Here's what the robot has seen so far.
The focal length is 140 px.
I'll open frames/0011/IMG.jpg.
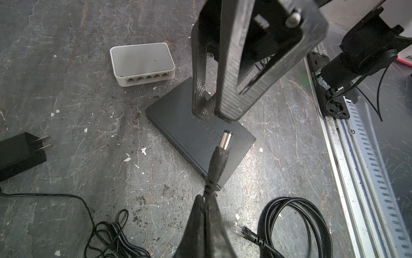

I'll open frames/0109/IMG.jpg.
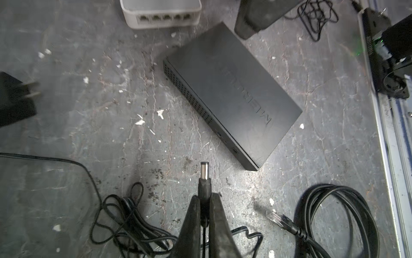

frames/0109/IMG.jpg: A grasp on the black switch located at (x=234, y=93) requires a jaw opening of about 10.5 cm.
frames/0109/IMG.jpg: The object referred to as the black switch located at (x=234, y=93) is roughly 15.8 cm long.
